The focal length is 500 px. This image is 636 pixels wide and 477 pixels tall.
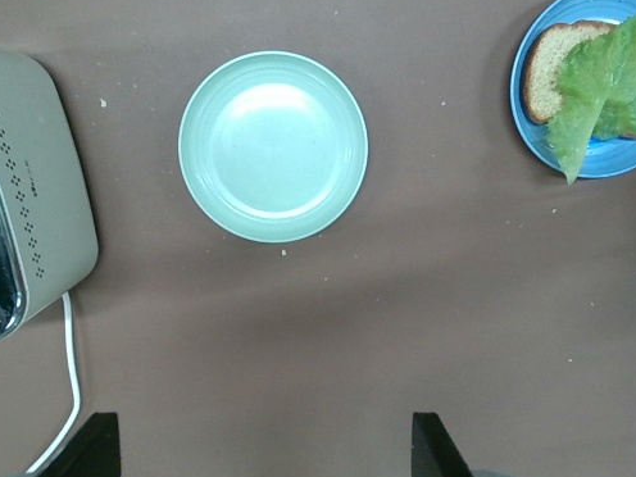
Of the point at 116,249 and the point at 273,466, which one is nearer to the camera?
the point at 116,249

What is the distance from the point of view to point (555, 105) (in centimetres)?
52.4

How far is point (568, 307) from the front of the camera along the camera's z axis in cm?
60.4

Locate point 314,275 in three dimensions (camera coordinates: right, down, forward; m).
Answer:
(-0.004, 0.042, 0.577)

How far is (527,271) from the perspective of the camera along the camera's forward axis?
1.939 ft

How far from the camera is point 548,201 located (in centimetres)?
57.3

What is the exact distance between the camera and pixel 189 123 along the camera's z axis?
512 mm

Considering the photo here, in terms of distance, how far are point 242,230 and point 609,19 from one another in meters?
0.444

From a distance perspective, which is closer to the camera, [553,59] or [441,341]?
[553,59]

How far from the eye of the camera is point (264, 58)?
499 millimetres

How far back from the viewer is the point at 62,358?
584 mm

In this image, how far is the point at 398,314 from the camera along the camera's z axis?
1.951 feet

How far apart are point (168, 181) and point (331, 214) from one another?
7.22 inches

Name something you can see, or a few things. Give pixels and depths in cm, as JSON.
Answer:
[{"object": "lettuce", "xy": [616, 82], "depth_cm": 49.7}, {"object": "bread", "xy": [549, 68], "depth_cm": 51.6}]

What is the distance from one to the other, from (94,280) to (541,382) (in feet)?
1.825

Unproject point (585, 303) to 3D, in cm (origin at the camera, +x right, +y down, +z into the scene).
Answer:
(32.0, 7.7, 60.4)

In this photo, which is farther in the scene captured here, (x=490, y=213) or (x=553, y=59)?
(x=490, y=213)

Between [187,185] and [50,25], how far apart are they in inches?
8.52
